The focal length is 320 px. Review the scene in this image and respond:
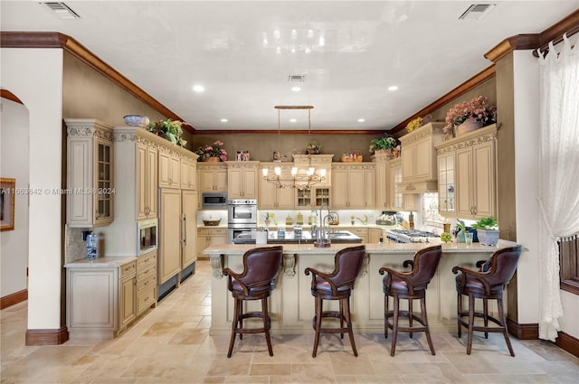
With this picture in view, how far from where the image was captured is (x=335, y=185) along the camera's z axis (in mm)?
7793

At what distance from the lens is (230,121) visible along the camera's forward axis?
696 cm

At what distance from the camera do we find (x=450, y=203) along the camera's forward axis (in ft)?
14.9

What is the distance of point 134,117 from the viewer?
4082mm

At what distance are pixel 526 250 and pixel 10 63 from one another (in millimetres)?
5814

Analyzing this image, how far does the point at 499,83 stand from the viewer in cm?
370

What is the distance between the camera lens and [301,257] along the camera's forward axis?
367 centimetres

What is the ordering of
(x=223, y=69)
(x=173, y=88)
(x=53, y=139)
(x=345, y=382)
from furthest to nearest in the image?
(x=173, y=88)
(x=223, y=69)
(x=53, y=139)
(x=345, y=382)

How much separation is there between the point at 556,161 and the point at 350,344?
2.79m

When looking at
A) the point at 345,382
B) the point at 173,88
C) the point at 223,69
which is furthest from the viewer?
the point at 173,88

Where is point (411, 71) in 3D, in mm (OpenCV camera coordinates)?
(1622, -1604, 4207)

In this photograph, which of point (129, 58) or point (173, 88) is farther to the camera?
point (173, 88)

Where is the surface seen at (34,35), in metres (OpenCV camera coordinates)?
(-2.63, -1.62, 3.26)

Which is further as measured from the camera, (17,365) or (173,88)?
(173,88)

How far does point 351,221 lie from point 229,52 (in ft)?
18.1

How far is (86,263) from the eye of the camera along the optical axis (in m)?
3.43

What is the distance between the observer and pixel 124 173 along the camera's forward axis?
3953 millimetres

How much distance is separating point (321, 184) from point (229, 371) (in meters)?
5.33

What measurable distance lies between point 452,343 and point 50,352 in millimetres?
4147

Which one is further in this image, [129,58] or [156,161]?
[156,161]

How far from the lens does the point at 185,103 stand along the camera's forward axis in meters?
5.57

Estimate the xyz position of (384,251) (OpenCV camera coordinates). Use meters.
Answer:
(1.05, 0.66, 3.49)

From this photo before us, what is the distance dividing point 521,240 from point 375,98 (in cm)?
302
